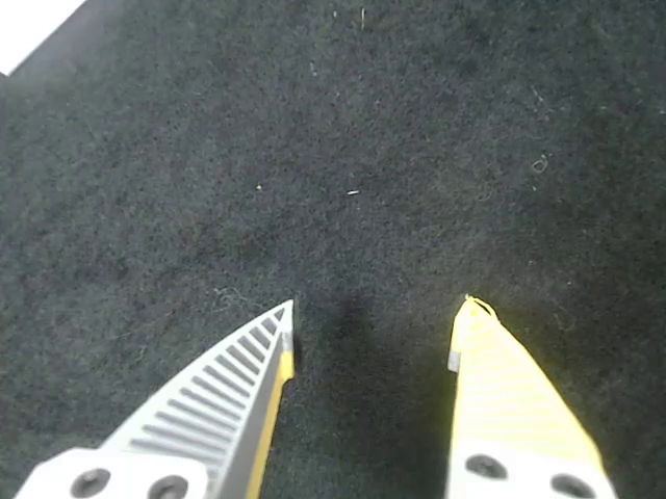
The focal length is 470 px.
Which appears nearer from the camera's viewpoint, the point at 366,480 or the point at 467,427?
the point at 467,427

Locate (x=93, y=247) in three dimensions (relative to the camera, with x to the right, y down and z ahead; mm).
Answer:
(-69, 1, 142)

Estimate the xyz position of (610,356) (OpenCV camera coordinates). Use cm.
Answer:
(8.4, 3.3, 13.9)

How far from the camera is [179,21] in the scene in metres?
0.139

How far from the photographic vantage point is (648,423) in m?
0.140

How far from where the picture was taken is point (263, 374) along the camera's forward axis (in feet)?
0.328

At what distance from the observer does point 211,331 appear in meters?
0.142

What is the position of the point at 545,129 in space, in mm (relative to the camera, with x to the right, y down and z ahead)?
(65, -33, 138)

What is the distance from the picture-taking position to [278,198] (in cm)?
14.0

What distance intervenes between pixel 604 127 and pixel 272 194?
9.8cm

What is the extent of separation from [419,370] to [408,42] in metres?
0.096

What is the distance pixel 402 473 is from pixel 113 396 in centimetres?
9.0

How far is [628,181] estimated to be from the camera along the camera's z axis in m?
0.138

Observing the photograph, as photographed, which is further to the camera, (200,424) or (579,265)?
(579,265)

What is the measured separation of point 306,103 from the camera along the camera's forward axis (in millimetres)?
139

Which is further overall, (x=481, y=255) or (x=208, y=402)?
(x=481, y=255)

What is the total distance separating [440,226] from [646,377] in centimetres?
7.5

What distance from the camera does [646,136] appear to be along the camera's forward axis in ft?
0.450

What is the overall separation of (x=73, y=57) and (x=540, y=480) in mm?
156

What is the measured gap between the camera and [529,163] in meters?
0.138

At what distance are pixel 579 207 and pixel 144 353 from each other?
0.444 feet
